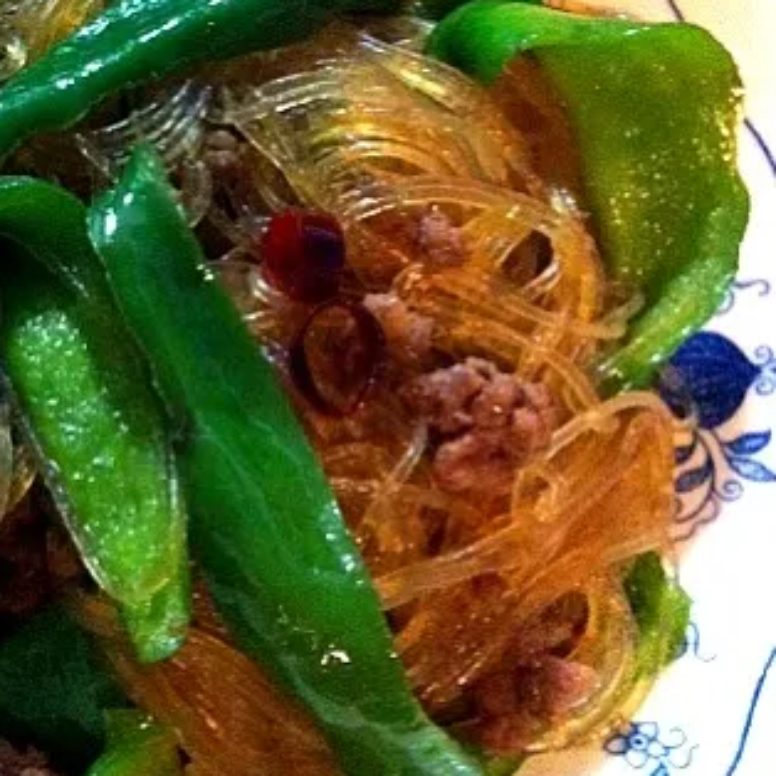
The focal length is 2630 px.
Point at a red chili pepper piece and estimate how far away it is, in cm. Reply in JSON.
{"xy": [337, 357], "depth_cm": 30.1}
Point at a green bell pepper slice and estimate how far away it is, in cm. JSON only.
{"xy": [48, 391], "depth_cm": 29.6}
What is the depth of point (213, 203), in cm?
31.5
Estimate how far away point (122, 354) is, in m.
0.298
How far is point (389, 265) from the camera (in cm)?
31.4
